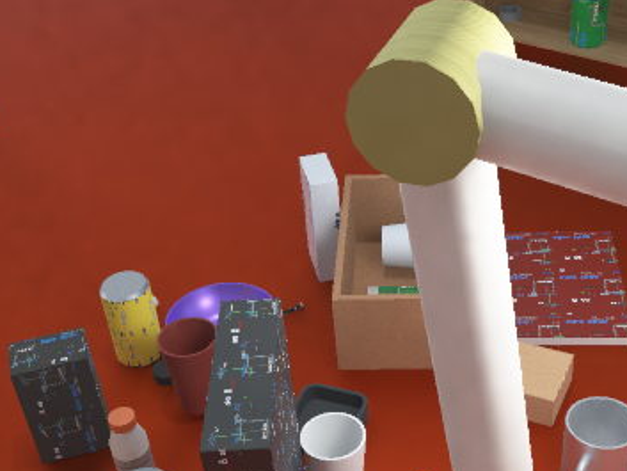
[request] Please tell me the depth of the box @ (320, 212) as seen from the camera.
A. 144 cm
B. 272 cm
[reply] A.
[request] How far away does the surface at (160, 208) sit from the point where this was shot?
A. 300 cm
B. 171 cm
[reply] B.
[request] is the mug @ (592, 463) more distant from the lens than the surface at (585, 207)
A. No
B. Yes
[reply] A.
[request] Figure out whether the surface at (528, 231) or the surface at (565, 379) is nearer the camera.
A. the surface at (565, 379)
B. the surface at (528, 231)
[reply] A.
